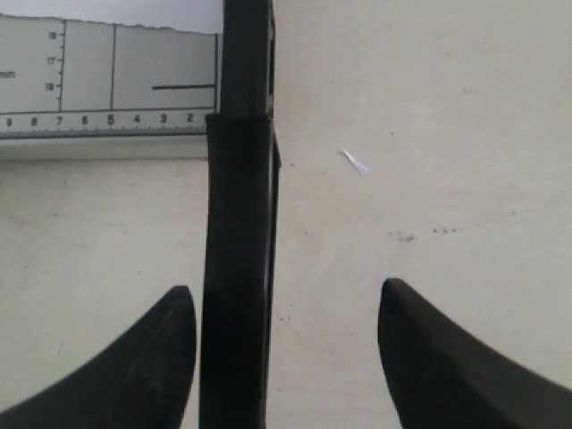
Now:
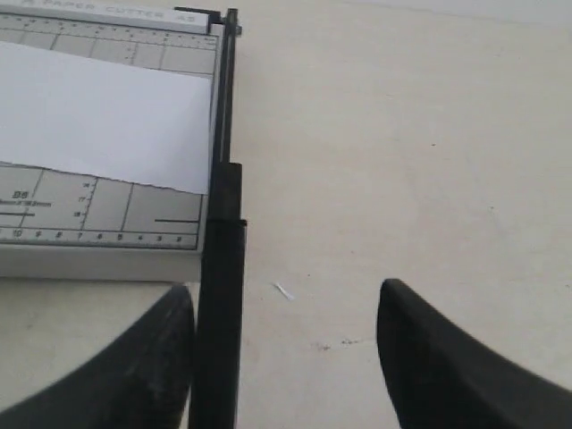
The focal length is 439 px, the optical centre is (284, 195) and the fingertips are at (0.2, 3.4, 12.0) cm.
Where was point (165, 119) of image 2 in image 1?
out of view
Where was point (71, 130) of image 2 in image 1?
out of view
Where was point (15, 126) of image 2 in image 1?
out of view
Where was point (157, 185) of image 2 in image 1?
[149, 25]
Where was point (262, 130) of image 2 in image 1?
out of view
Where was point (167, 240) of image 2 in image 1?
[174, 121]
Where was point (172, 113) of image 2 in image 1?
out of view
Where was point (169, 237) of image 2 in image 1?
[176, 115]
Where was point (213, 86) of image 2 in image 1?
out of view
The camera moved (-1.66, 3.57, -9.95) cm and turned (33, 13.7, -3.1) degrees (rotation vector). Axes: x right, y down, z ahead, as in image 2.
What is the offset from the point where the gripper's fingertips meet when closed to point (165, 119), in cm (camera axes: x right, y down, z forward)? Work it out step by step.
In image 1: out of view, so can't triangulate
Estimated depth ≈ 30.2 cm
Right of the camera = (x - centre x) * depth / focal length = (165 - 284) * 30.2 / 439 = -8.2 cm
Down from the camera = (y - centre y) * depth / focal length = (119 - 195) * 30.2 / 439 = -5.2 cm
Offset = (right, down, depth) - fingertips = (-8.2, -5.2, 30.2) - (0.2, 3.4, 12.0) = (-8.4, -8.6, 18.2) cm
Would the fingertips close on that exact spot? no
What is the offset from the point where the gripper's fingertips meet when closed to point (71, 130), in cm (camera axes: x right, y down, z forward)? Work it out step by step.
In image 1: out of view, so can't triangulate
Estimated depth ≈ 28.3 cm
Right of the camera = (x - centre x) * depth / focal length = (71 - 284) * 28.3 / 439 = -13.7 cm
Down from the camera = (y - centre y) * depth / focal length = (130 - 195) * 28.3 / 439 = -4.2 cm
Offset = (right, down, depth) - fingertips = (-13.7, -4.2, 28.3) - (0.2, 3.4, 12.0) = (-13.9, -7.6, 16.3) cm
Would the fingertips close on that exact spot? no
